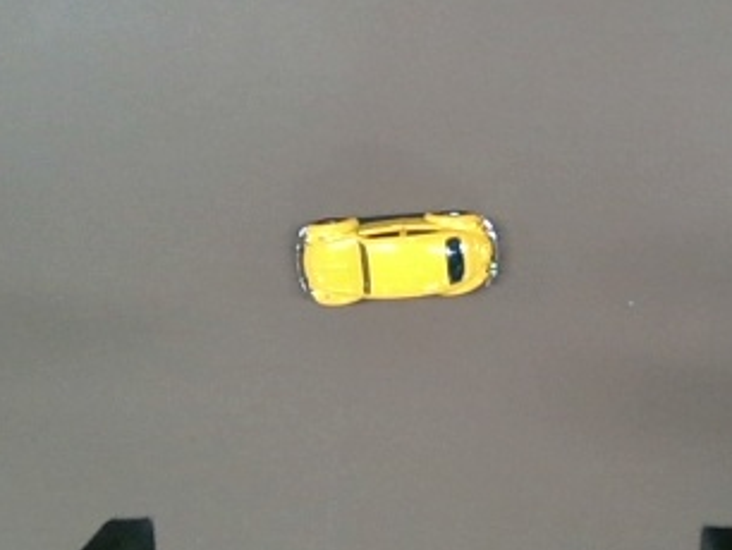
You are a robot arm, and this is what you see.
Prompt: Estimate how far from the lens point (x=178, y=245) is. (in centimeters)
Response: 56 cm

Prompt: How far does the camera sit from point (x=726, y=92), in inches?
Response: 19 in

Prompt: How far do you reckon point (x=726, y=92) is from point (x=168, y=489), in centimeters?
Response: 41 cm

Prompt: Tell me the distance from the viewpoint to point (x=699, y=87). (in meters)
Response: 0.49 m

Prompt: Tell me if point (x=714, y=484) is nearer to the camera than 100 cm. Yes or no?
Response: Yes

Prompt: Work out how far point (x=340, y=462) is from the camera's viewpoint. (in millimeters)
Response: 574 mm

